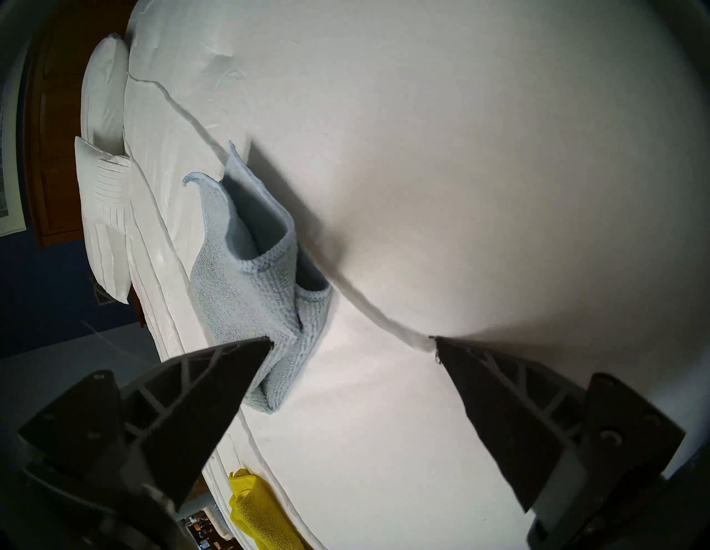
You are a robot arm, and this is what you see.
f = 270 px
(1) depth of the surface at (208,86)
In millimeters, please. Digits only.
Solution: 234
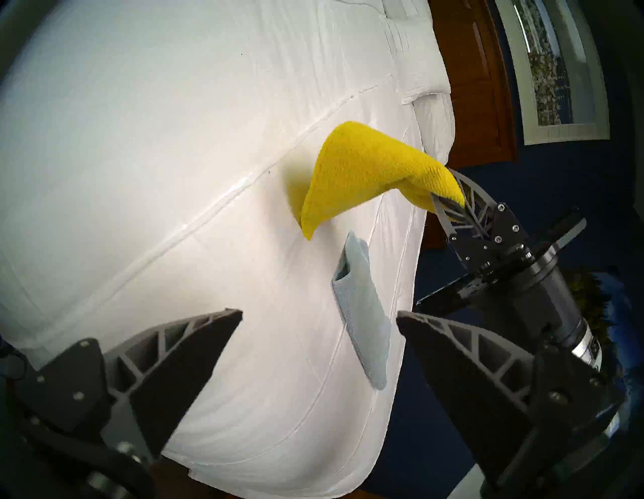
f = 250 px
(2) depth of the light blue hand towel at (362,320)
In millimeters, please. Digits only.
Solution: 399
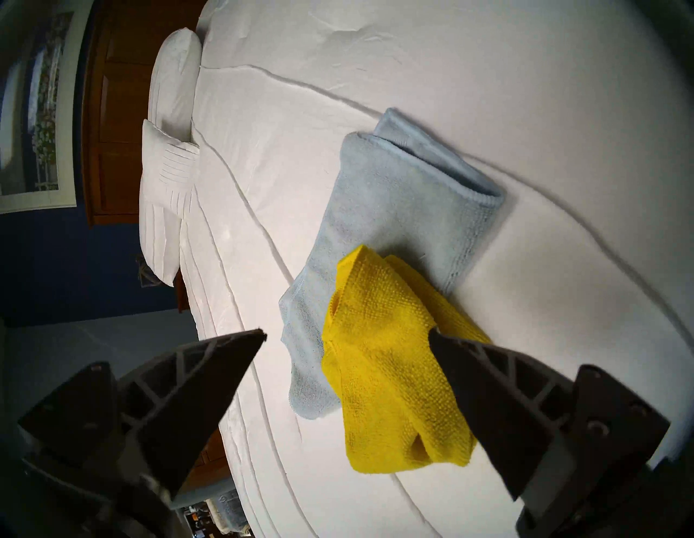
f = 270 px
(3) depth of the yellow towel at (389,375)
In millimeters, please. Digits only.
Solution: 147
